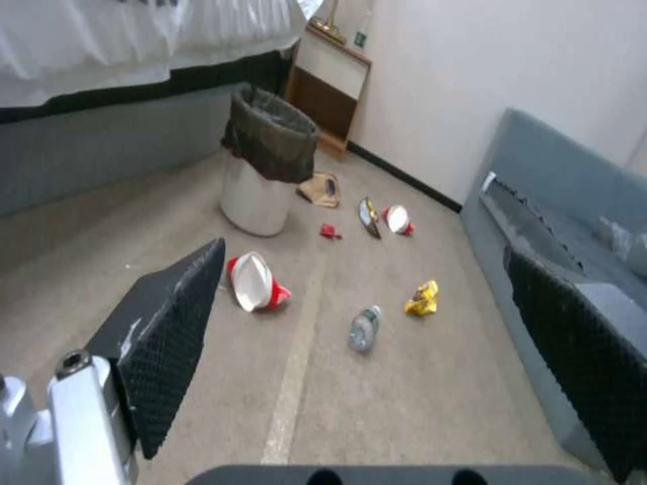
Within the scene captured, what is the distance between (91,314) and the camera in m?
0.559

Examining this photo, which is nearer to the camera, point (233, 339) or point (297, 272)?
point (233, 339)

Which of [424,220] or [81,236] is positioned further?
[424,220]

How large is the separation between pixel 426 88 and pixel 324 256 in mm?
1323

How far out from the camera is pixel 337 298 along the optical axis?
0.901 meters

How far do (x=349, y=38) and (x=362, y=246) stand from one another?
1.145 m

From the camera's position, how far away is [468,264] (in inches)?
60.90

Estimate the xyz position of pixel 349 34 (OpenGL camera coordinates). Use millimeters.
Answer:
(151, 919, -1911)

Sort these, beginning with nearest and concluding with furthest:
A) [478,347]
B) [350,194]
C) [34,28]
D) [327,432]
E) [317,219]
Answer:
[34,28] < [327,432] < [478,347] < [317,219] < [350,194]

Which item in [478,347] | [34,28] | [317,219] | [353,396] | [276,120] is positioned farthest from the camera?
[317,219]

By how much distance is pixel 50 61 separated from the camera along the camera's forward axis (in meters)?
0.483

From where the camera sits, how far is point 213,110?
113.2cm

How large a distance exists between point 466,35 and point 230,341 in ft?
6.059

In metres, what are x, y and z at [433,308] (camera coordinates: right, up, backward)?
(0.351, -0.151, -1.060)

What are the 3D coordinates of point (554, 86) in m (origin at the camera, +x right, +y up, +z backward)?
(1.291, 0.667, -1.839)

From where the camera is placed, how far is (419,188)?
2156 millimetres

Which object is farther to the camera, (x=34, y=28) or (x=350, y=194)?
(x=350, y=194)

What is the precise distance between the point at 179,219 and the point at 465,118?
174.1 centimetres

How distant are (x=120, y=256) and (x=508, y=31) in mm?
2016

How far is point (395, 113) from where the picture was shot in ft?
6.667

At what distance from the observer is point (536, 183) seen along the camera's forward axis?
6.019 ft

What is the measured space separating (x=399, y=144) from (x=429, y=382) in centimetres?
149.2

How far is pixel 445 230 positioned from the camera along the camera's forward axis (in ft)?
5.852
